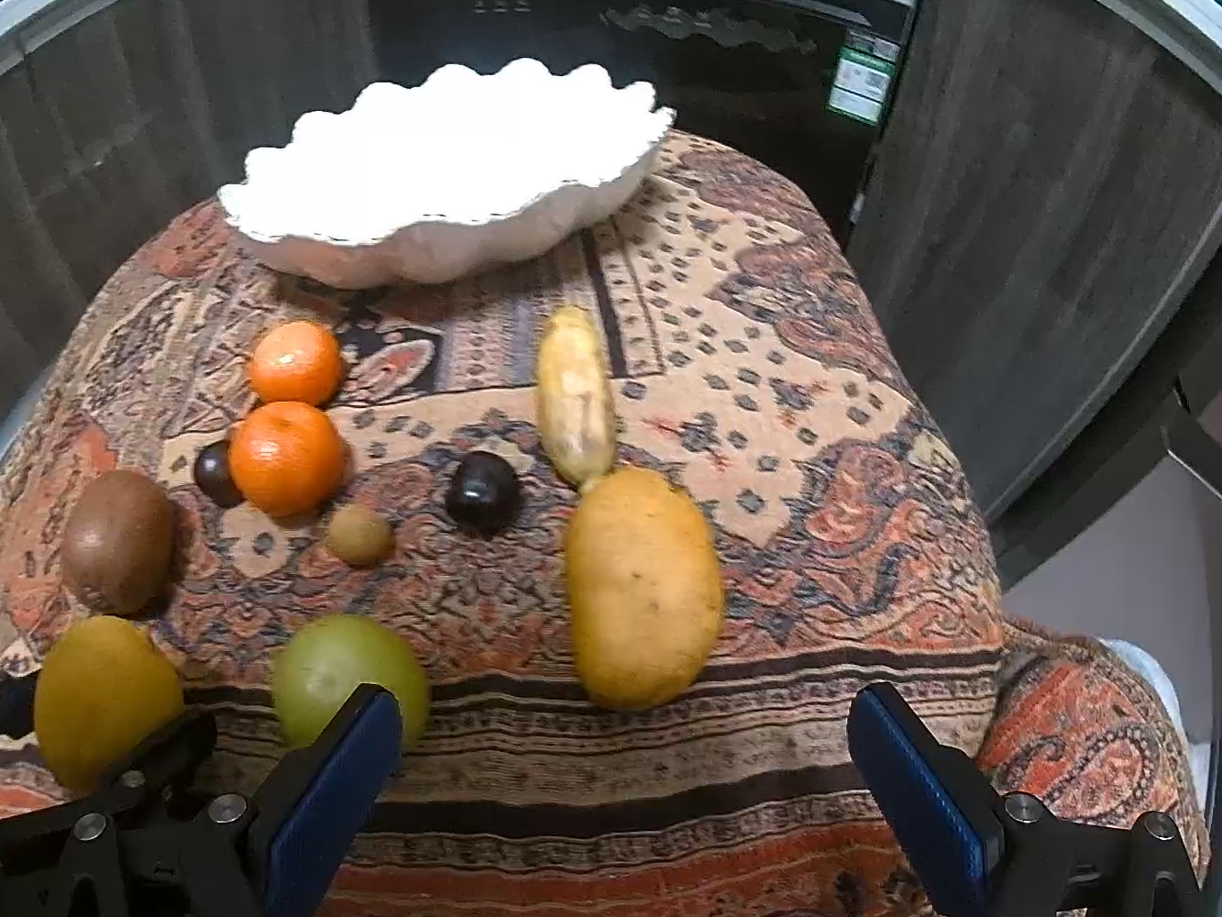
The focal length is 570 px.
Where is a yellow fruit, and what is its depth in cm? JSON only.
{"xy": [643, 570], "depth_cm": 16.5}
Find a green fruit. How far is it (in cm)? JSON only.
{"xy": [342, 653], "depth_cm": 13.9}
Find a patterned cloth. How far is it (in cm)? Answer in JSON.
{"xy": [571, 889], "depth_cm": 14.3}
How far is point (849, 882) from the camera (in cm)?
14.2
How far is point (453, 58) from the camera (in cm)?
45.7
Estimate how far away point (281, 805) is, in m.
0.066
